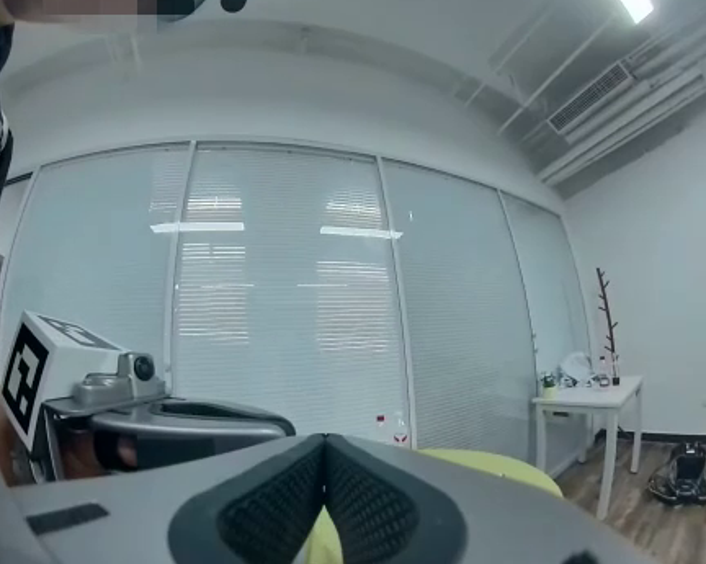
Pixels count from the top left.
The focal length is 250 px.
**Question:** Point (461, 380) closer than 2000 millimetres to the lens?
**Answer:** Yes

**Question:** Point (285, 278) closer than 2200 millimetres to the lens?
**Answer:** Yes

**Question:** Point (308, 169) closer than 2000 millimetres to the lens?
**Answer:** Yes

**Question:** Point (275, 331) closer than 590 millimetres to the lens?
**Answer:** No

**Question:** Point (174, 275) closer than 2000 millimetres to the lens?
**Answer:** Yes

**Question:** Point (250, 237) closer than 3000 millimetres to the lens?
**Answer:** Yes

